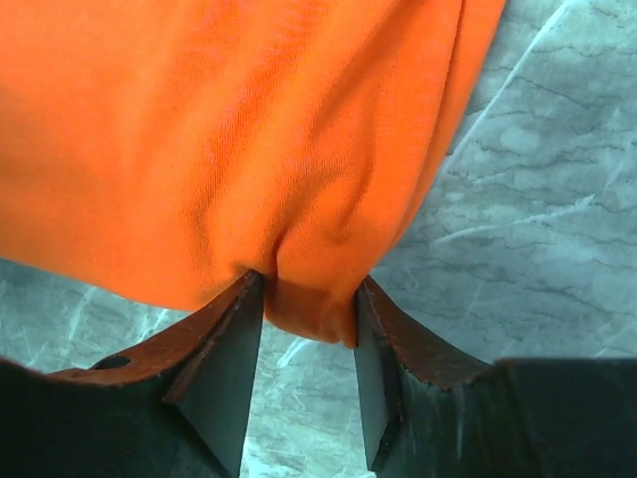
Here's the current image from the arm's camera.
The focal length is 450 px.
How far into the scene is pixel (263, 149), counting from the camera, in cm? It's roughly 12.8cm from the lens.
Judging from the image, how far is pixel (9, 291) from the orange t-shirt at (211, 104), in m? Around 0.140m.
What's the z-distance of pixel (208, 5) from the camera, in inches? I'd estimate 4.7in.
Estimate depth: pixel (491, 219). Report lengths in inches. About 5.2in.
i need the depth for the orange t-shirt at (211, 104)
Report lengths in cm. Depth: 12.9cm.
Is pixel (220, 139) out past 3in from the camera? yes
